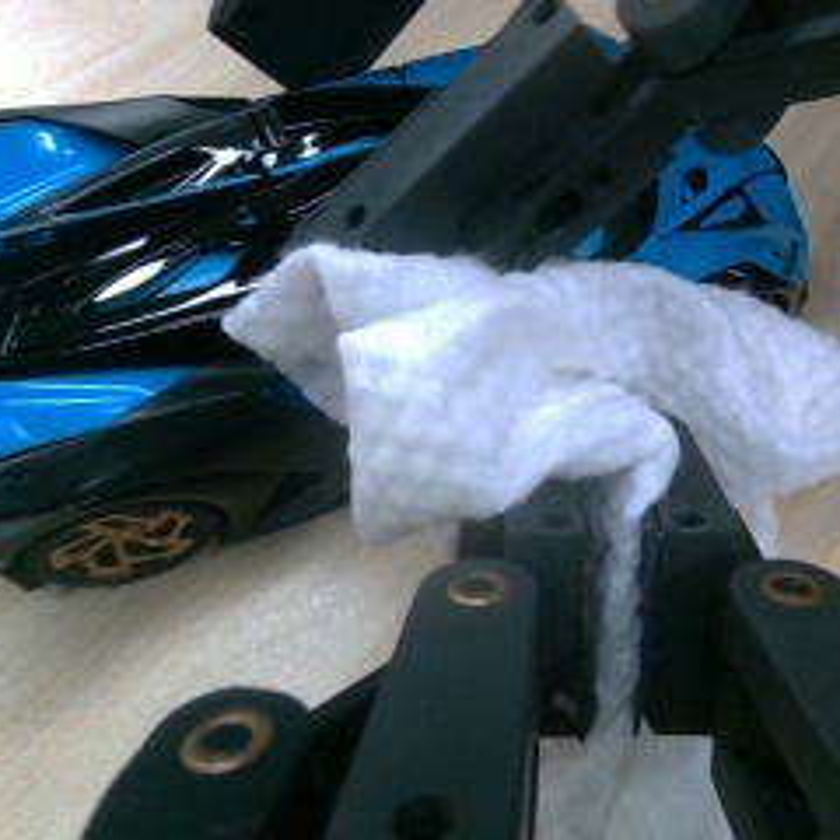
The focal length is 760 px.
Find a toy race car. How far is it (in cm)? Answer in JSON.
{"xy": [36, 428], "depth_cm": 8.2}
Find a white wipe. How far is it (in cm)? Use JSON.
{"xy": [498, 379], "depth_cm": 7.1}
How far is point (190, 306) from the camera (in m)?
0.092
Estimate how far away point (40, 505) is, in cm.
8.0
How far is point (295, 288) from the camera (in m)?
0.068
